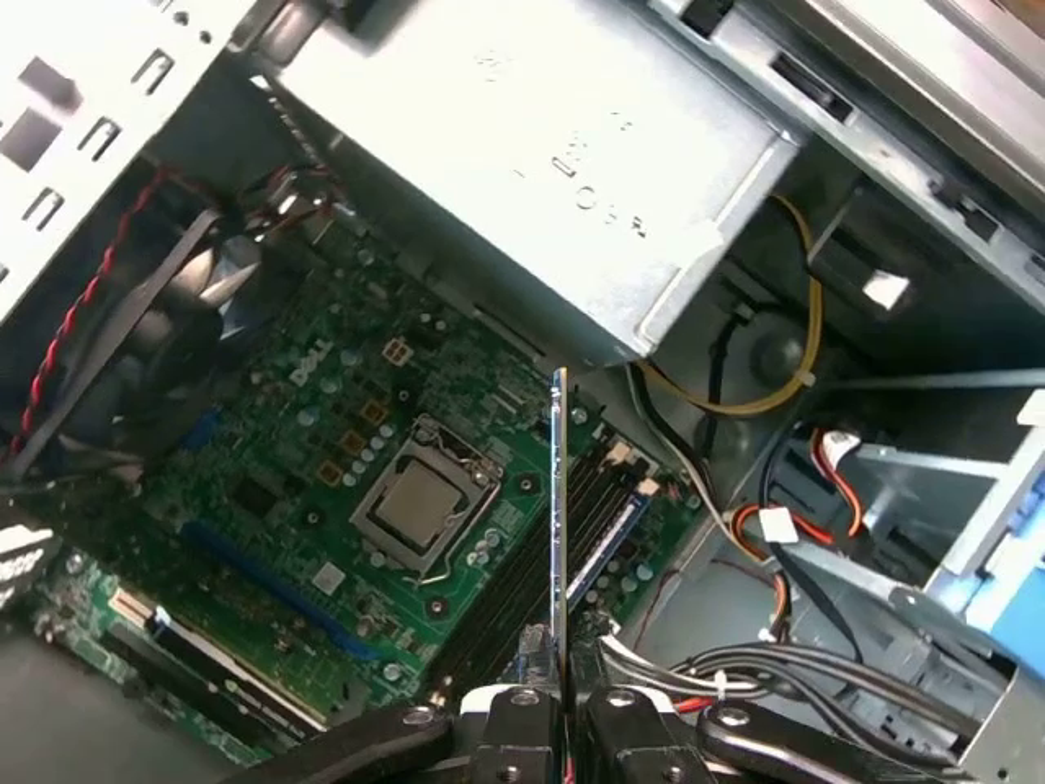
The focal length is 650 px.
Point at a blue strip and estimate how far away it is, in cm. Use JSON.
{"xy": [193, 531], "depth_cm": 30.7}
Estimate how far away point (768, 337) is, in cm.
34.2
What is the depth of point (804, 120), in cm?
18.0
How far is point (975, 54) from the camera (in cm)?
17.2
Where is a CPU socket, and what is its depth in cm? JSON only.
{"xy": [441, 482], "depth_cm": 31.7}
